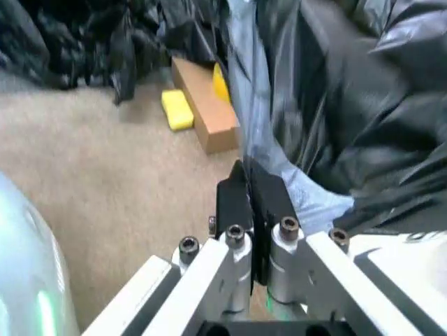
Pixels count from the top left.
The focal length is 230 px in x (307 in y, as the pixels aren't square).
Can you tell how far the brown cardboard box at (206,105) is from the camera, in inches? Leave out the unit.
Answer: 25.3
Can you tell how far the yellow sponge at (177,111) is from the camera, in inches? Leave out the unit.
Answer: 25.2
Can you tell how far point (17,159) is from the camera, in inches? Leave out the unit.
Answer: 18.6
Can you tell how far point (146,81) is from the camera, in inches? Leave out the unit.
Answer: 28.4
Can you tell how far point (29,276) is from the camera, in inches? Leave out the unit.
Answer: 7.8
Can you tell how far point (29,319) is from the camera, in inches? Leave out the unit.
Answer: 7.2
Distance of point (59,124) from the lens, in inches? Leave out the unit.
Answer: 21.7
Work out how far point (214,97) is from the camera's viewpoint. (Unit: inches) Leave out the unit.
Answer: 26.5
